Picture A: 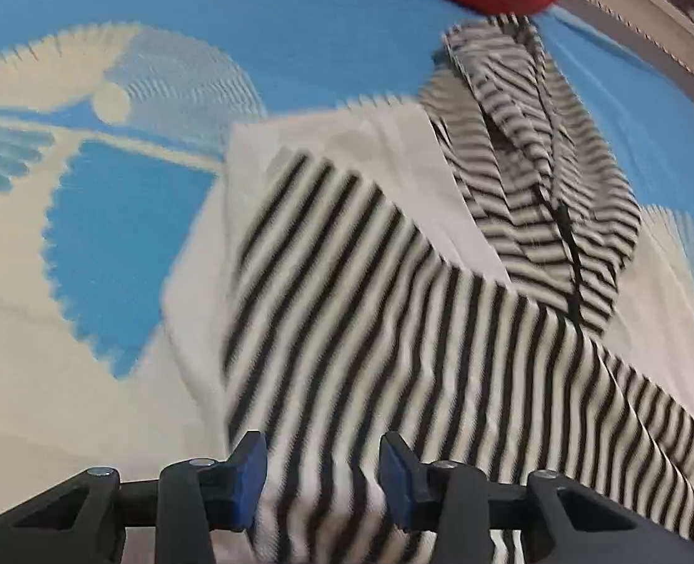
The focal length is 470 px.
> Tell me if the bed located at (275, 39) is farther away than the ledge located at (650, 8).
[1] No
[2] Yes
1
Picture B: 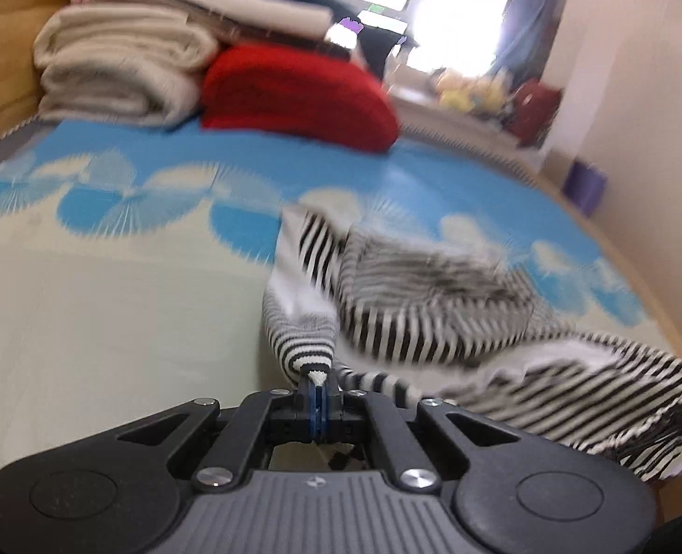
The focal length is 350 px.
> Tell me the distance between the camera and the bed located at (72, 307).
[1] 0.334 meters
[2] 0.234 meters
1
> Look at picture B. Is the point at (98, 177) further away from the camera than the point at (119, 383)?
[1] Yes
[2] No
1
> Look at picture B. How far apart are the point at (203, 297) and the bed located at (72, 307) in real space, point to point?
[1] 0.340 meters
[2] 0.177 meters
2
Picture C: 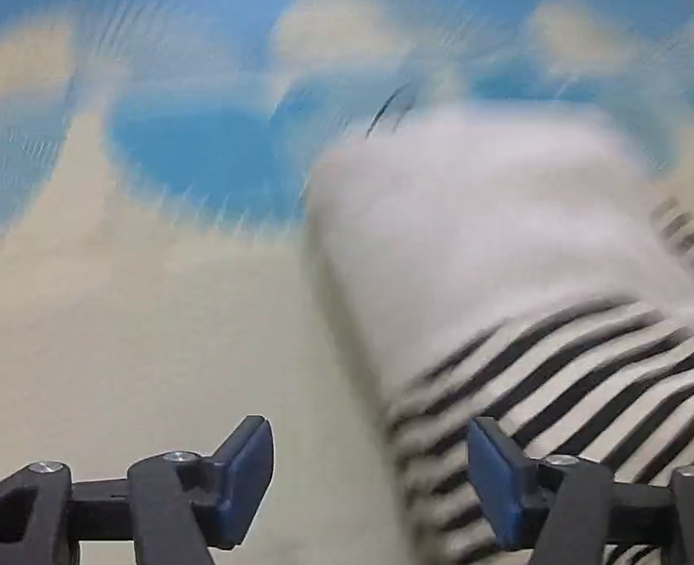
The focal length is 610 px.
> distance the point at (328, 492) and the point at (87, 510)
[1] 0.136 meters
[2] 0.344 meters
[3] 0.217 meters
3
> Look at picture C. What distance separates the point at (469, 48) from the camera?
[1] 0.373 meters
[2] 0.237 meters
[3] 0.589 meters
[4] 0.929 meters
3
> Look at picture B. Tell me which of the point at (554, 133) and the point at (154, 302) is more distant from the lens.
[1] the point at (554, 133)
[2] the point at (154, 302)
1
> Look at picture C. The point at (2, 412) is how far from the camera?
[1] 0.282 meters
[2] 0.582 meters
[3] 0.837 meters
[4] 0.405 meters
1
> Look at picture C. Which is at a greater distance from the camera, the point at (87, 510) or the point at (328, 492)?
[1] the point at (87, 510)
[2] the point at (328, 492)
2
